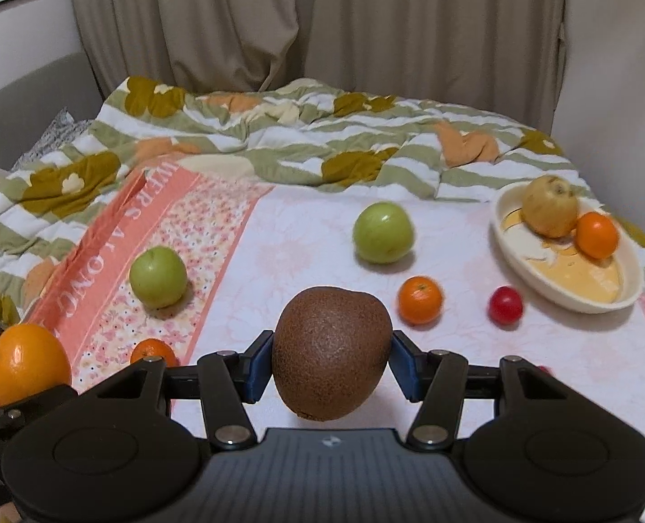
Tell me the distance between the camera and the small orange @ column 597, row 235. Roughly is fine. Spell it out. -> Twenty-seven centimetres
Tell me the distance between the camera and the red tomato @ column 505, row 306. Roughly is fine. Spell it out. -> Twenty-four centimetres
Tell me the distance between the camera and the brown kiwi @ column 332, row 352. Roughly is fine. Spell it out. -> Twelve centimetres
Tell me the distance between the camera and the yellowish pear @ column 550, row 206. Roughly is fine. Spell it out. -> Twenty-nine centimetres
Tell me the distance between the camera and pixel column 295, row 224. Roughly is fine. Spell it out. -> Thirty-five centimetres
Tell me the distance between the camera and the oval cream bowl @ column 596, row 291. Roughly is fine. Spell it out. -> Twenty-six centimetres
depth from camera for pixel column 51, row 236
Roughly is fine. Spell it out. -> Sixty-five centimetres
